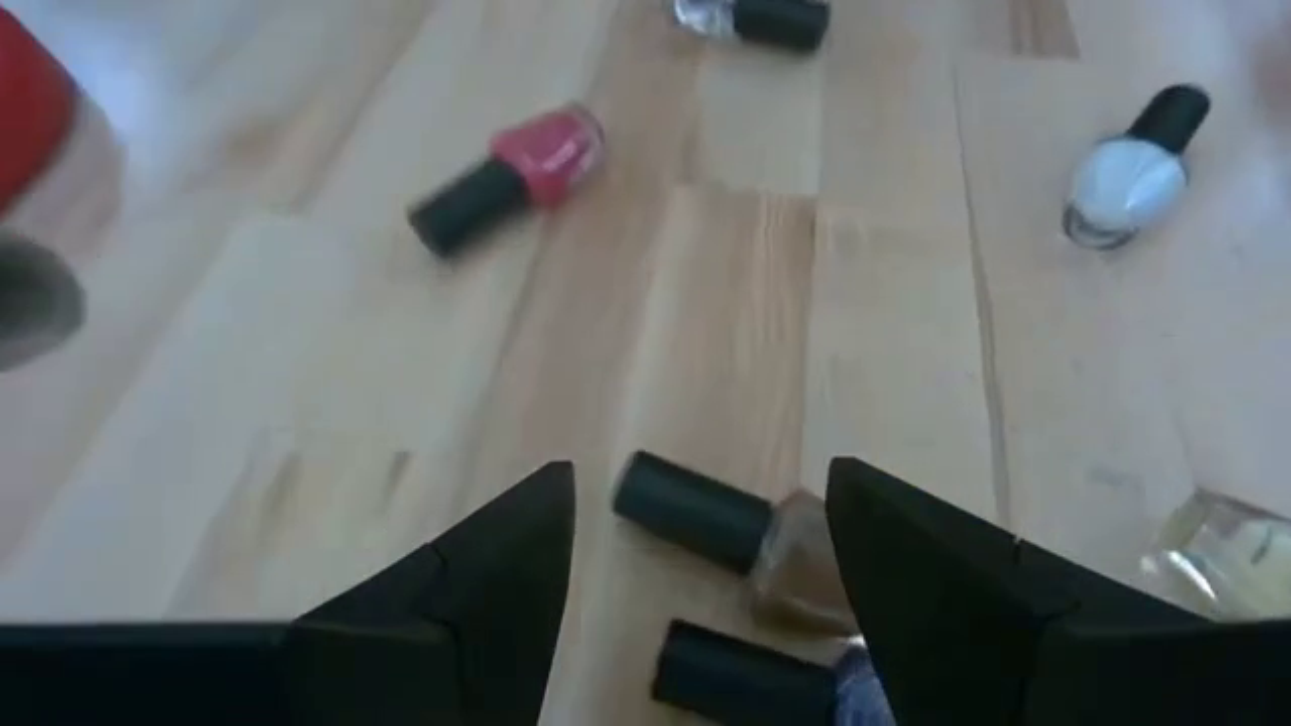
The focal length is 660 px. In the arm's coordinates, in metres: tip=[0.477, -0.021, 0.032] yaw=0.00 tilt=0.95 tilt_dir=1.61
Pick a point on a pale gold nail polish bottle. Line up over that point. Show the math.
Pale gold nail polish bottle: pixel (731, 529)
Where the gripper would land: (706, 550)
Offset right in the image ≈ 0.005 m
Offset up in the image ≈ 0.004 m
Image right, in the arm's axes = (cos(yaw), sin(yaw)) = (cos(0.00), sin(0.00)) = (1.000, 0.000)
Image up, in the arm's axes = (-sin(yaw), cos(yaw)) = (0.000, 1.000)
Move = offset right · image right + offset up · image up = 0.005 · (1.000, 0.000) + 0.004 · (0.000, 1.000) = (0.005, 0.004) m
Goal = tip + move = (0.477, -0.021) + (0.005, 0.004) = (0.482, -0.017) m
Distance to move = √(0.005² + 0.004²) = 0.006 m
Already lined up (within 0.02 m)? 0.006 < 0.02, so yes
